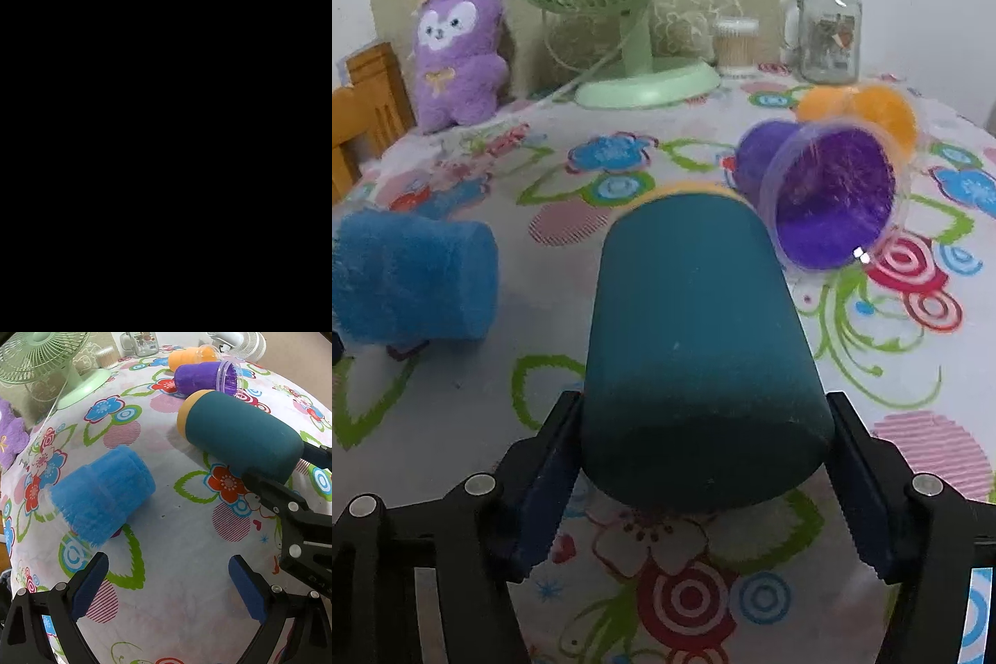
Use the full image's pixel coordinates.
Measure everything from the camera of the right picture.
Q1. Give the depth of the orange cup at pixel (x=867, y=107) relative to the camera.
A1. 24.1 cm

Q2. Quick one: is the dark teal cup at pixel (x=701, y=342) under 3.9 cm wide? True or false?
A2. false

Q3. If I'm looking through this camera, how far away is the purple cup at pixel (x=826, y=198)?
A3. 21.9 cm

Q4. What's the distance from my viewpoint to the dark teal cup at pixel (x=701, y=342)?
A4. 9.6 cm

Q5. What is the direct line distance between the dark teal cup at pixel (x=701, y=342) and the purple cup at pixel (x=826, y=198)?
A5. 15.2 cm

